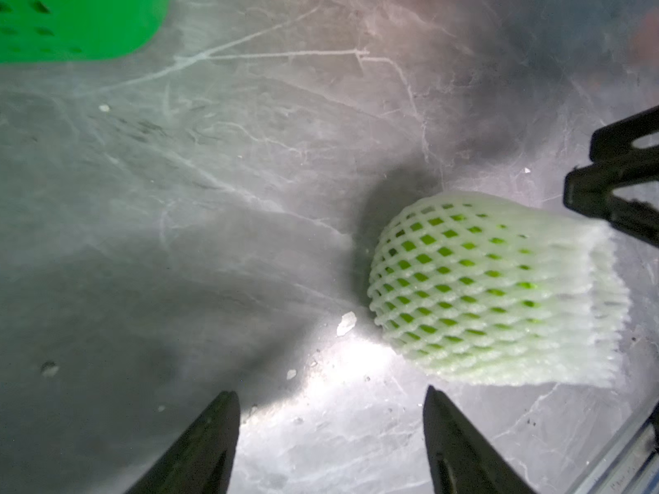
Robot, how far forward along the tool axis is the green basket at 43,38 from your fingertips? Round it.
2 in

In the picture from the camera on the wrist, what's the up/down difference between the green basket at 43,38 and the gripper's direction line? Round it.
up by 4 in

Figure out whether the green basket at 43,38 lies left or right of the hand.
left

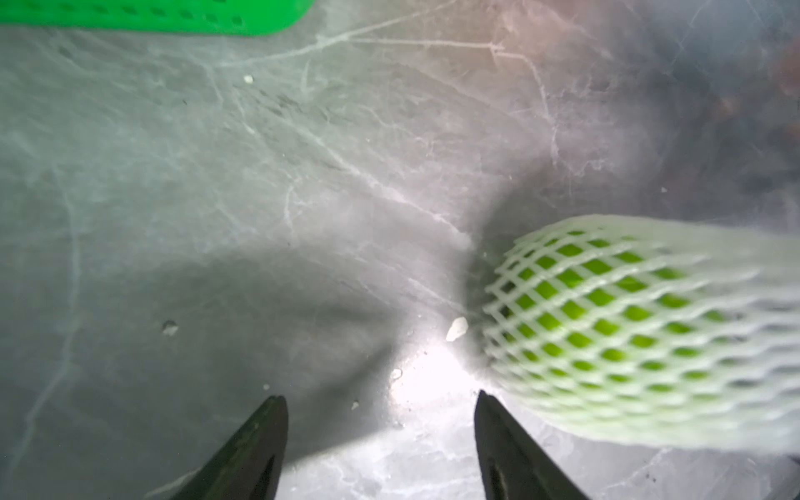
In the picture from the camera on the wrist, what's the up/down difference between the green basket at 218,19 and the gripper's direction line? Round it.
up by 4 in

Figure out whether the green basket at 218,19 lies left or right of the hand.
left

